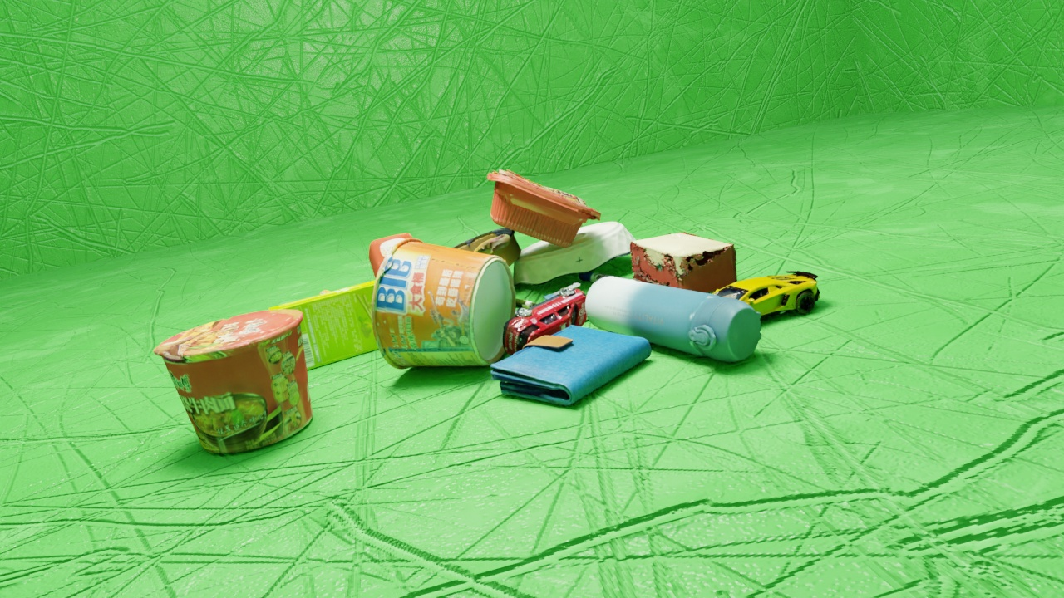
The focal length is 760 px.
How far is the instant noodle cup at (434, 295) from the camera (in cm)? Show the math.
Edges: (371, 303), (515, 303)
Actual size parallel to the image plane ≈ 16.0 cm
Size in the image = 515 − 371 = 144 px
Depth = focal length × actual size ÷ size in the image = 760 × 16.0 ÷ 144 = 84.4 cm
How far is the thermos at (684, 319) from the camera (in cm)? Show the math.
Edges: (586, 299), (761, 336)
Actual size parallel to the image plane ≈ 18.6 cm
Size in the image = √((761 − 586)² + (336 − 299)²) = 179 px
Depth = focal length × actual size ÷ size in the image = 760 × 18.6 ÷ 179 = 79.0 cm
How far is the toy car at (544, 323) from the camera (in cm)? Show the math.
Edges: (503, 335), (585, 301)
Actual size parallel to the image plane ≈ 10.0 cm
Size in the image = √((585 − 503)² + (335 − 301)²) = 89 px
Depth = focal length × actual size ÷ size in the image = 760 × 10.0 ÷ 89 = 85.4 cm
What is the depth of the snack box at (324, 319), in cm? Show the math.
Edges: (279, 308), (372, 281)
Actual size parallel to the image plane ≈ 12.3 cm
Size in the image = √((372 − 279)² + (308 − 281)²) = 97 px
Depth = focal length × actual size ÷ size in the image = 760 × 12.3 ÷ 97 = 96.4 cm
